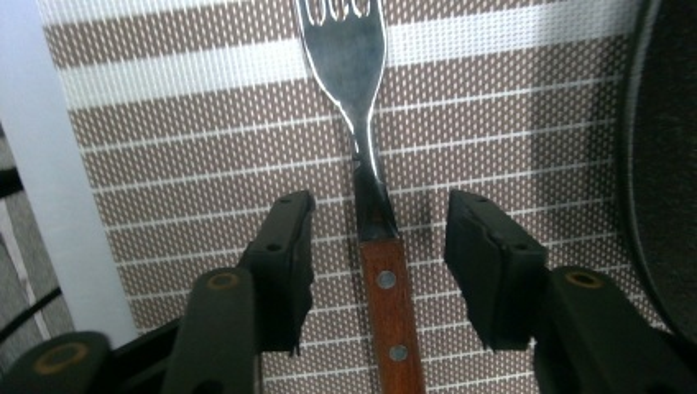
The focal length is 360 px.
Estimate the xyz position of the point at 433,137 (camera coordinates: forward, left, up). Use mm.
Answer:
(110, -26, 19)

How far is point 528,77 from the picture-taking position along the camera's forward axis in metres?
0.11

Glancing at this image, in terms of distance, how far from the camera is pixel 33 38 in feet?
0.32

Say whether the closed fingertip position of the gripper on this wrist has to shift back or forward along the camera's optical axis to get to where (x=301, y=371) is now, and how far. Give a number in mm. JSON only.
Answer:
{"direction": "forward", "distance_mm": 20}

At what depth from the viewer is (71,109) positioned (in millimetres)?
103

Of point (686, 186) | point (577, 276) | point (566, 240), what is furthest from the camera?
point (566, 240)

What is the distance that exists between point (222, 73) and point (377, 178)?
2.15 inches

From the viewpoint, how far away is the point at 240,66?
0.334 feet

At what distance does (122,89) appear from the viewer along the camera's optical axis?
102mm

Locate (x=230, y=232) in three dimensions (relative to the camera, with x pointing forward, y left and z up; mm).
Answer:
(116, 38, -11)

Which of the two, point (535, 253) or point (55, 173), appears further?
point (55, 173)

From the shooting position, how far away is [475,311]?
0.08 metres

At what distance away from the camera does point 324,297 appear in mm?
124

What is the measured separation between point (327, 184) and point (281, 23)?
4.8 cm

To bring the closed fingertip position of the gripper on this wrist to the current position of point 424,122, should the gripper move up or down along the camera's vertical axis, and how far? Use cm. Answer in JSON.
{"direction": "up", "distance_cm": 3.1}

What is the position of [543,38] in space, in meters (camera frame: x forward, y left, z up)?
(0.103, -0.057, 0.046)

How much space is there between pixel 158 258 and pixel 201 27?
0.242ft

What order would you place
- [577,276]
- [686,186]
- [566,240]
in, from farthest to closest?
[566,240]
[686,186]
[577,276]

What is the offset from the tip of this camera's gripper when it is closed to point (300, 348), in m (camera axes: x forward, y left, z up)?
(0.017, 0.026, -0.047)

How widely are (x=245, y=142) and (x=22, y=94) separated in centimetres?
6.4

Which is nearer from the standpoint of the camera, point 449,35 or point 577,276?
point 577,276

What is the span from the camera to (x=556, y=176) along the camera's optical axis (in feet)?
0.38

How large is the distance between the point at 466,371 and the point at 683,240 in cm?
8.1

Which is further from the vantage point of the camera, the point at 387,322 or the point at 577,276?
the point at 387,322

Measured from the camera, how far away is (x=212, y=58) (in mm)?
101

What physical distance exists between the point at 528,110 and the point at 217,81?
9.3 cm

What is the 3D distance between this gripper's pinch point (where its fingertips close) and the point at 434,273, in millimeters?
29
